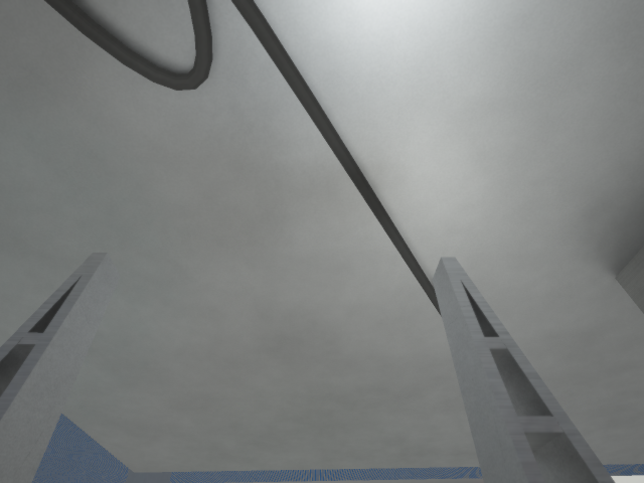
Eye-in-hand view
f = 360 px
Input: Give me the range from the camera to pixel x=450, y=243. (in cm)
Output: 18.6 centimetres or so.
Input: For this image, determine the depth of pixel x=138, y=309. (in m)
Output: 0.218 metres or so.
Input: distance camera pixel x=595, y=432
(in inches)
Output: Close to 15.0 inches.
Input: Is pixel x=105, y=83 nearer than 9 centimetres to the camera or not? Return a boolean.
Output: false
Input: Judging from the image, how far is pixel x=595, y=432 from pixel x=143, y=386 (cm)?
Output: That's roughly 44.3 centimetres.
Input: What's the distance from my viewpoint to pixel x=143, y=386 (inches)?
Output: 11.3 inches from the camera.
